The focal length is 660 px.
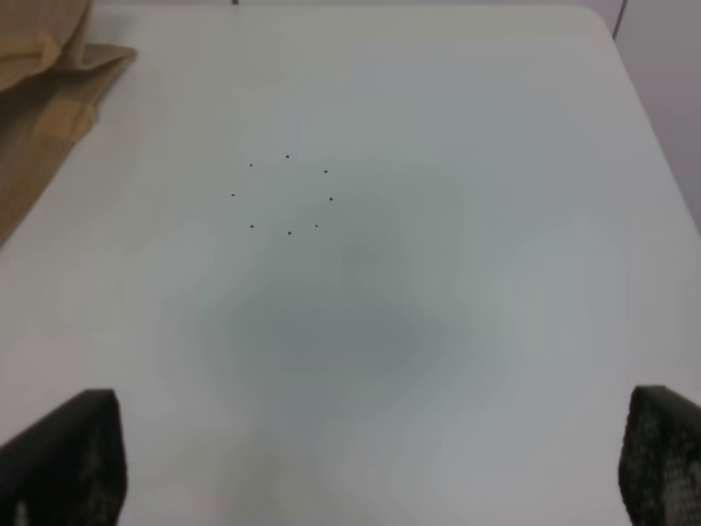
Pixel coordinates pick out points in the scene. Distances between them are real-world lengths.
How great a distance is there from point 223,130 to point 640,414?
500 mm

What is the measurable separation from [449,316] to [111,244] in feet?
0.815

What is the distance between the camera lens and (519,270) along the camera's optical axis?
18.32 inches

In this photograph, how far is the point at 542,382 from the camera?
0.408 m

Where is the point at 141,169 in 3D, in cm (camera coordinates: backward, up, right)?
(-53.5, 7.9, -16.6)

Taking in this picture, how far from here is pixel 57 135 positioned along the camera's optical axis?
558 mm

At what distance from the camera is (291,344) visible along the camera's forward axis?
0.426 m

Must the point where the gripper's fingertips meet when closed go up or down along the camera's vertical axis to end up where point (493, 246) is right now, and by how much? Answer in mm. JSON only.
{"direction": "up", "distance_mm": 46}

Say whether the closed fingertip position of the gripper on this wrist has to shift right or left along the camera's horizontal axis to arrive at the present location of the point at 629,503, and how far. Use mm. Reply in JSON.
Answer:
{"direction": "right", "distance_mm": 45}

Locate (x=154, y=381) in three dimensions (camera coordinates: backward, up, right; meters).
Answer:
(-0.410, -0.071, -0.119)

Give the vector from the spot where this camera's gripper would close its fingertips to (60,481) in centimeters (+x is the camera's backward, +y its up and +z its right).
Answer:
(2.3, 0.0, -4.6)

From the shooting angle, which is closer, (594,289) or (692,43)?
(594,289)

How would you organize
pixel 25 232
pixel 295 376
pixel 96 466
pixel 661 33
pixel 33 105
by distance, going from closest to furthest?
pixel 96 466, pixel 295 376, pixel 25 232, pixel 33 105, pixel 661 33

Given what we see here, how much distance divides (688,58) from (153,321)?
643 mm

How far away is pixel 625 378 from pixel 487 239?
0.442ft

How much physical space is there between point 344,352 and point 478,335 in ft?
0.289

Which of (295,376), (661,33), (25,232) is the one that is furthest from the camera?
(661,33)

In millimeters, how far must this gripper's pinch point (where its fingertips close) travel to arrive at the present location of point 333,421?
279

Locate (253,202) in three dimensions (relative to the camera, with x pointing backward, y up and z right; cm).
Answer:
(-51.1, 5.0, -7.3)

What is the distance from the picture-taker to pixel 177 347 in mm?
425

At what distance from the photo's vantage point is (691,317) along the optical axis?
43.9 cm

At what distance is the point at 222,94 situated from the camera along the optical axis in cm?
59.9

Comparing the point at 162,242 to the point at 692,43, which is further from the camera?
the point at 692,43

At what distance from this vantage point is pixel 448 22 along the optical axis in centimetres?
67.6

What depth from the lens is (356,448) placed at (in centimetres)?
38.1

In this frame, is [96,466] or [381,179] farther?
[381,179]

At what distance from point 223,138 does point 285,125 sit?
54mm
